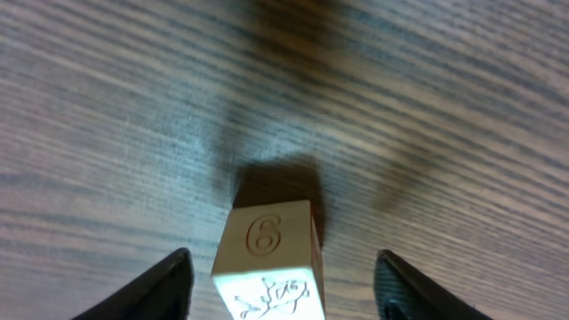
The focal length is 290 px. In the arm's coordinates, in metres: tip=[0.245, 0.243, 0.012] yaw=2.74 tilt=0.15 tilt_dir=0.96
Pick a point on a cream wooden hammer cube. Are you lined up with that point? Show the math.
Cream wooden hammer cube: pixel (268, 265)
Going straight down, the gripper lands at: (281, 264)
Gap right in the image ≈ -0.003 m
Gap up in the image ≈ 0.010 m
Image right, in the arm's axes = (cos(yaw), sin(yaw)) = (cos(2.74), sin(2.74)) = (-0.920, 0.391)
Image up, in the arm's axes = (-sin(yaw), cos(yaw)) = (-0.391, -0.920)
Move = gap right · image right + gap up · image up = -0.003 · (-0.920, 0.391) + 0.010 · (-0.391, -0.920) = (-0.001, -0.010) m
Goal = tip + move = (0.245, 0.243) + (-0.001, -0.010) = (0.244, 0.233) m
Distance to move = √((-0.001)² + (-0.010)²) = 0.010 m
Lined up (within 0.02 m)? 0.010 < 0.02, so yes
